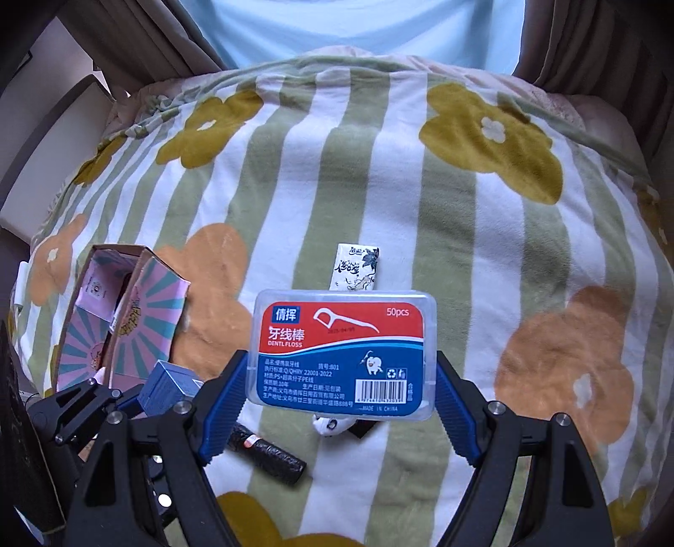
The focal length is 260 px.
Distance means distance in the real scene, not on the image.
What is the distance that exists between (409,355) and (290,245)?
265 millimetres

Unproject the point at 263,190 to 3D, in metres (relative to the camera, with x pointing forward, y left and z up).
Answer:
(0.359, 0.110, 0.146)

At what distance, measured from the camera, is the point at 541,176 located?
0.872 feet

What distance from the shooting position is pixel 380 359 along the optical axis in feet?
0.300

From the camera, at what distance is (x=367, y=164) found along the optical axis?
313mm

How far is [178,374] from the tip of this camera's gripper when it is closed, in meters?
0.105

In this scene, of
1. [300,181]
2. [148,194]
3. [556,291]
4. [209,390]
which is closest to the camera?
[209,390]

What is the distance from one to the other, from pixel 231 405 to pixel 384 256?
0.816 ft

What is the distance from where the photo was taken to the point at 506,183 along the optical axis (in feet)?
0.887

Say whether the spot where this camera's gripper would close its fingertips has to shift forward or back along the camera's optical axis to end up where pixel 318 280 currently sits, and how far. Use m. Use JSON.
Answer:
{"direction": "forward", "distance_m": 0.179}

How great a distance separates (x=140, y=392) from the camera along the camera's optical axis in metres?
0.126

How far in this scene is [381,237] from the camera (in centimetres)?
30.7

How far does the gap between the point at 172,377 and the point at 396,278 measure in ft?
0.795

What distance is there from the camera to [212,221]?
14.11 inches

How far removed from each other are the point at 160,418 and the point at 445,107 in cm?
49.8

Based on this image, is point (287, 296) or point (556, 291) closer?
point (287, 296)

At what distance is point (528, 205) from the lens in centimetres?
25.4

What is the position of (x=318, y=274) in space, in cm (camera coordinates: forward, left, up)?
(31.0, 2.2, 1.6)

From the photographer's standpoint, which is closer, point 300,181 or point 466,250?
point 466,250

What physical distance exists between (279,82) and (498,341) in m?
0.605

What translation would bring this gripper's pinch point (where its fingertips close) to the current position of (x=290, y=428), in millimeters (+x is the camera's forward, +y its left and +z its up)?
(123, 53, -119)

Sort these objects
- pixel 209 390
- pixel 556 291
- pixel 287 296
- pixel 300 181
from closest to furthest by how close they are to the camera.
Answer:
pixel 209 390, pixel 287 296, pixel 556 291, pixel 300 181

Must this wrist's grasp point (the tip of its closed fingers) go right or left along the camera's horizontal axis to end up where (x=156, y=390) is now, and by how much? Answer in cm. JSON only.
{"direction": "left", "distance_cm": 11.5}

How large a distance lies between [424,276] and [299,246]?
158 millimetres

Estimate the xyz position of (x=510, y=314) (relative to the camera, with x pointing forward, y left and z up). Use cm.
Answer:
(25.1, -20.2, -3.2)

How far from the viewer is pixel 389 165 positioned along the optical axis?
0.305m

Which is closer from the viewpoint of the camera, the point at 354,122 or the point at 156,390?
the point at 156,390
